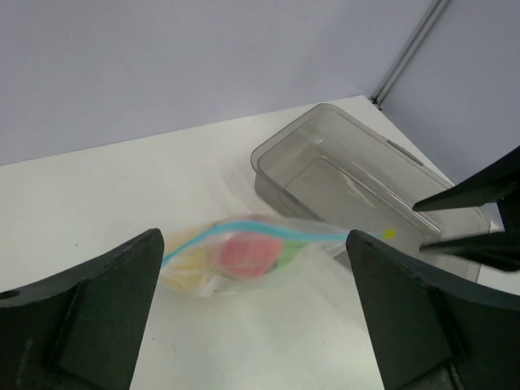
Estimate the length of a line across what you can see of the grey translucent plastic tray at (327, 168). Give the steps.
True span ≈ 47.5 cm
Opposite edges: (262, 144), (489, 223)
Span in the image = sqrt((489 - 262)^2 + (223 - 144)^2) = 240 px
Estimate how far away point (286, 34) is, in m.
0.609
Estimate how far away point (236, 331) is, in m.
0.452
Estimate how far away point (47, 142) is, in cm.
51.7
